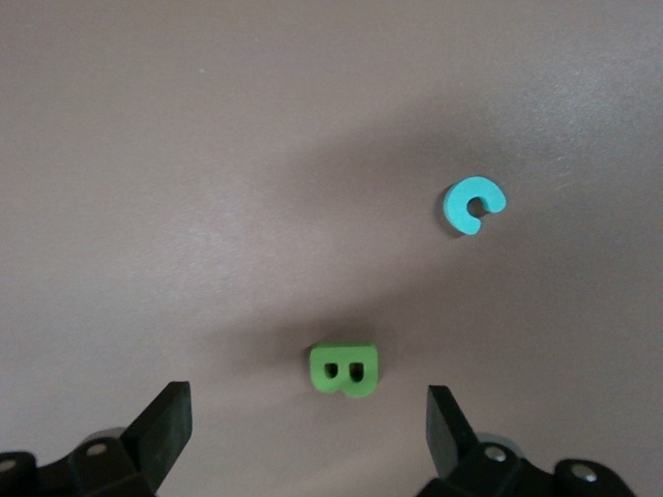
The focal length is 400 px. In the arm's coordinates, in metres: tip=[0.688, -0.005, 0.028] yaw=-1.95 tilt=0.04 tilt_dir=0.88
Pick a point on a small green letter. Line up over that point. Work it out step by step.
Small green letter: pixel (342, 367)
Going straight down, the gripper lands at: (314, 383)
Offset right in the picture ≈ 0.013 m
Offset up in the picture ≈ 0.008 m
Picture right, in the arm's axes = (cos(yaw), sin(yaw)) = (cos(-1.95), sin(-1.95)) = (-0.370, -0.929)
Picture up, in the arm's axes = (-sin(yaw), cos(yaw)) = (0.929, -0.370)
Move = offset right × picture right + offset up × picture up = 0.013 × (-0.370, -0.929) + 0.008 × (0.929, -0.370) = (0.003, -0.015) m
Target = tip + move = (0.688, -0.005) + (0.003, -0.015) = (0.691, -0.020) m
Length of the move = √(0.003² + (-0.015)²) = 0.015 m
Lined up before moving (within 0.02 m)? 0.015 < 0.02, so yes
